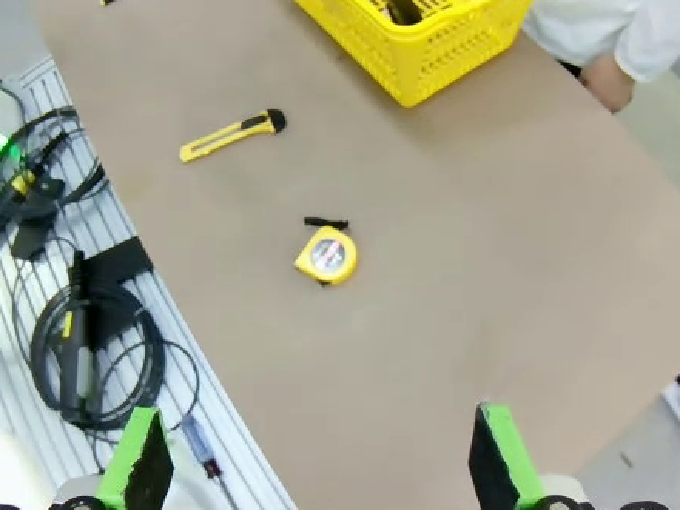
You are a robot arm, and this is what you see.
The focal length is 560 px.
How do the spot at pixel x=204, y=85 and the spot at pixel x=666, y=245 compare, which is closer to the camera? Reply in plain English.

Looking at the spot at pixel x=204, y=85 and the spot at pixel x=666, y=245, what sits nearer the lens is the spot at pixel x=666, y=245.

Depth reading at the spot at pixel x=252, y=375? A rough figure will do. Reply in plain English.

Measured from the camera, the spot at pixel x=252, y=375 is 60 cm away.

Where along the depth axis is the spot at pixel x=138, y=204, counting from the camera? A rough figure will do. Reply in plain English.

The camera sees the spot at pixel x=138, y=204 at a depth of 69 cm.

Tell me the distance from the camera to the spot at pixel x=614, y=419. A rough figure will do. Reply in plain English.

The estimated depth of the spot at pixel x=614, y=419 from the camera is 54 cm.

